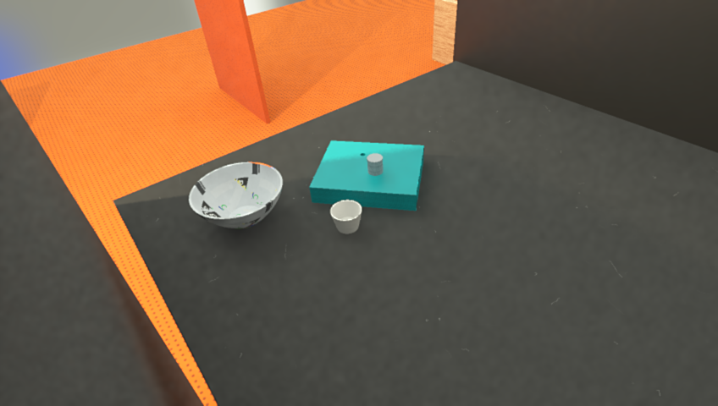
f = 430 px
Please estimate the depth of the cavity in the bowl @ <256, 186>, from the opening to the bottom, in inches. 2.7 inches
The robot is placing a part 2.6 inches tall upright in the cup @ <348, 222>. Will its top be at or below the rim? no
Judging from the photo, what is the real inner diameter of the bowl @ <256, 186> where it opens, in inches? 6.5 inches
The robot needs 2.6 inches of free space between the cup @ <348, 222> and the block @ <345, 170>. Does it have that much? no
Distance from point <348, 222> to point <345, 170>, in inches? 6.0 inches
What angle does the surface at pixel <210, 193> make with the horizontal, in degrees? 56 deg
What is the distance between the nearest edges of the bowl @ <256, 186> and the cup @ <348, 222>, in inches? 3.9 inches
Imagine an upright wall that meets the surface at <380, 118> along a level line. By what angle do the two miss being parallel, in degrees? 90 deg
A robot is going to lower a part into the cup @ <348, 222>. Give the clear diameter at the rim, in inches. 2.1 inches
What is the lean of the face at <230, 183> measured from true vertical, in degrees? 36 deg
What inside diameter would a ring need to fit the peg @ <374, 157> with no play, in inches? 1.2 inches
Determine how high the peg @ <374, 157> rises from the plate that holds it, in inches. 1.3 inches
